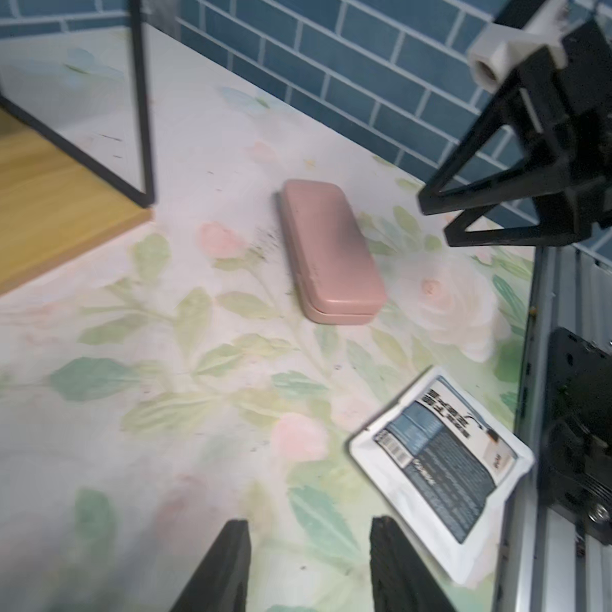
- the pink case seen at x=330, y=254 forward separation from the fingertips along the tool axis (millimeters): 230
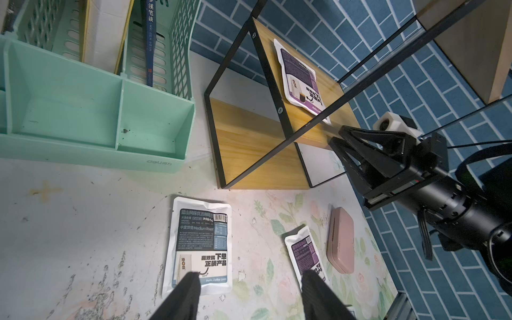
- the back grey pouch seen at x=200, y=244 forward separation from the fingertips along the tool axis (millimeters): 123
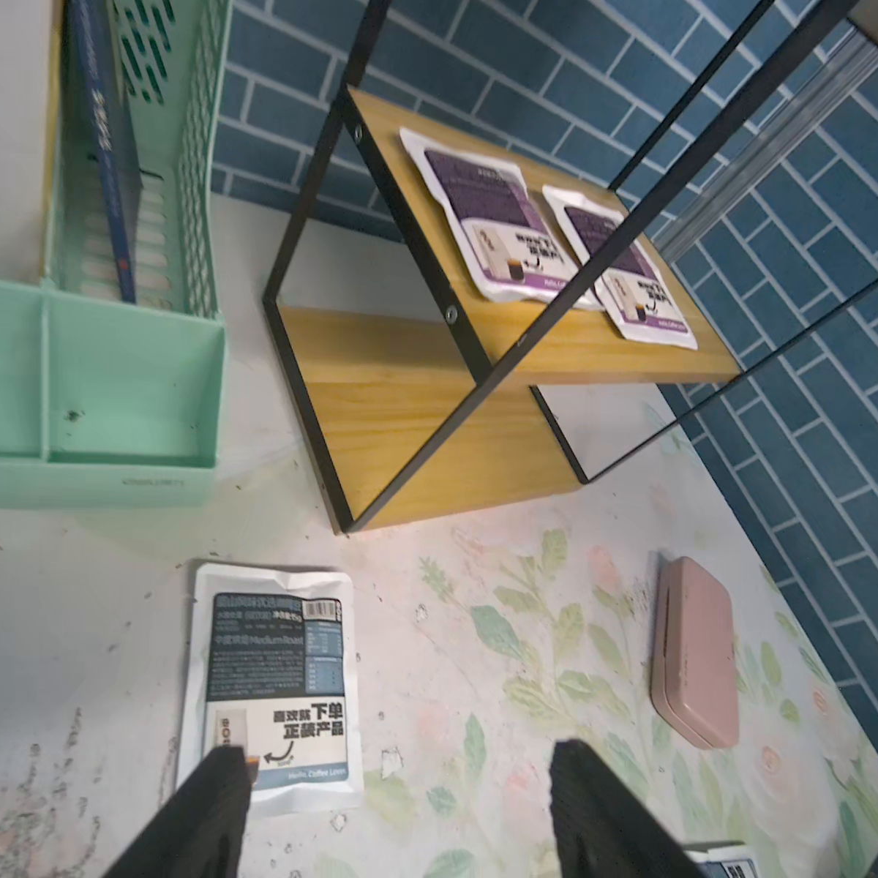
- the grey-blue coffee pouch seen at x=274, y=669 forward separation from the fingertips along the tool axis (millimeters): 134
